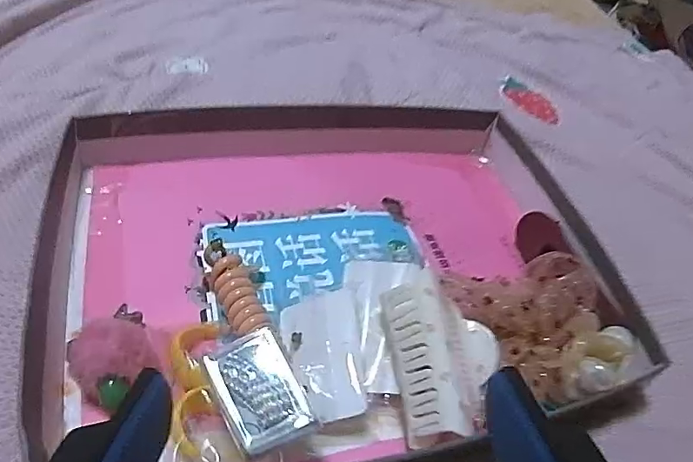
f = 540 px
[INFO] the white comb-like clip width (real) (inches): 1.2
